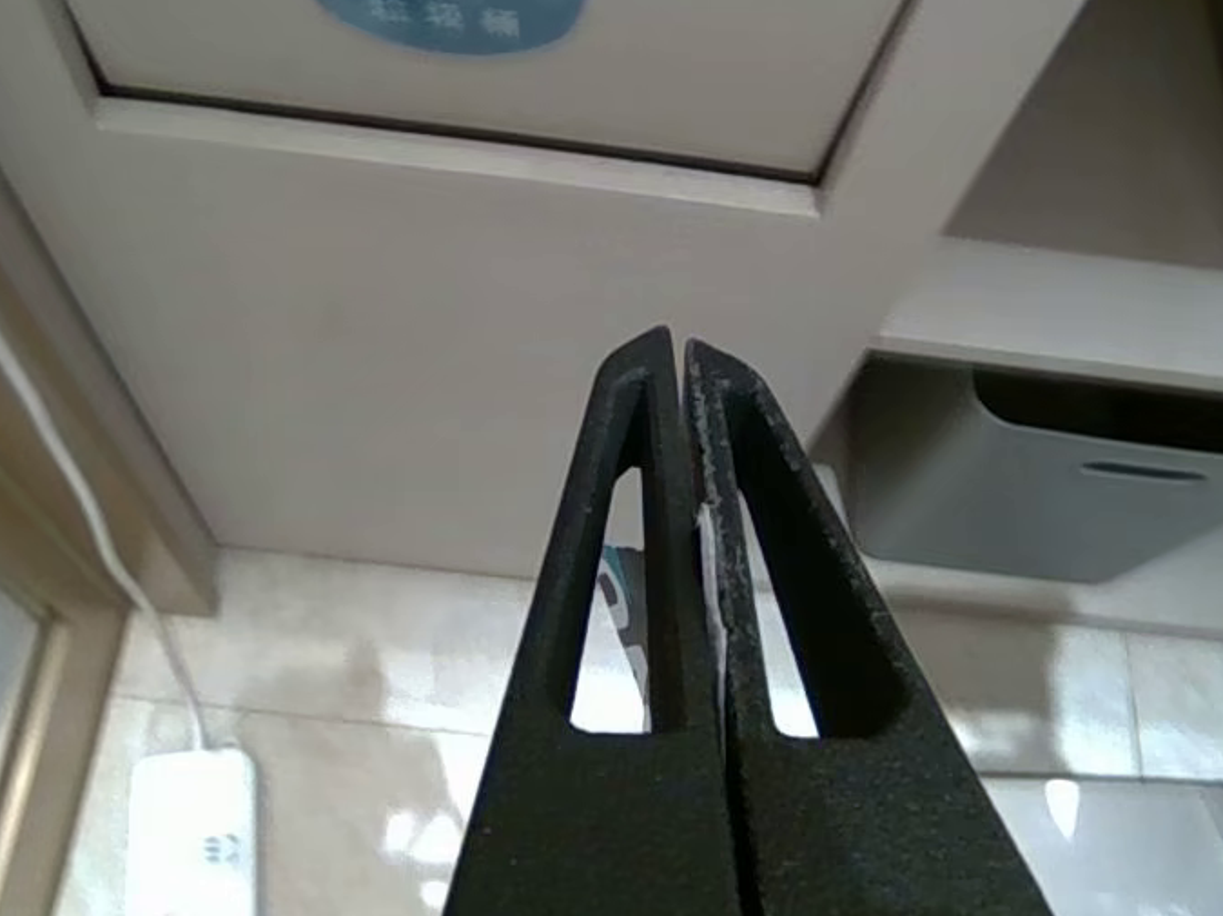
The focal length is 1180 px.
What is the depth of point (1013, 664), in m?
0.970
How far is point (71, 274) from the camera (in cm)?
58.7
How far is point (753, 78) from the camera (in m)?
0.433
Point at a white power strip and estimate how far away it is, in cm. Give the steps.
Pixel: (191, 835)
Edge pixels: (124, 894), (256, 894)
Apparent size = 256 - 124 = 132 px
Physical size ≈ 9.0 cm
Distance = focal length × physical size / apparent size = 1180 × 9.0 / 132 = 80.5 cm
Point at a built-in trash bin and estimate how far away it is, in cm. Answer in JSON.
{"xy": [1022, 476], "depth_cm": 75.5}
